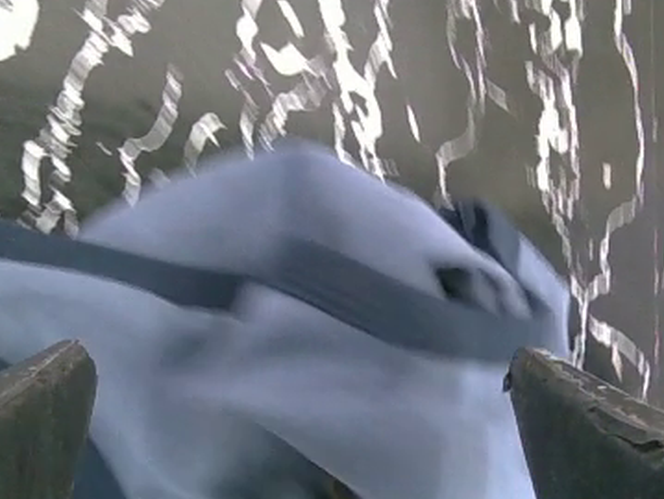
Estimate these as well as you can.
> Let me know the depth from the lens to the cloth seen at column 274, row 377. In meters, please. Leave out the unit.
0.188
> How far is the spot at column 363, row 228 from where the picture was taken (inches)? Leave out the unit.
8.1
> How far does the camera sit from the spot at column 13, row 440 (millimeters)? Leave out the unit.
103
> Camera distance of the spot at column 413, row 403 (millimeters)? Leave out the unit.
183
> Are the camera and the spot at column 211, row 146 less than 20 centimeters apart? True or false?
False
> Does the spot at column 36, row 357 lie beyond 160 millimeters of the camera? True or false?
False
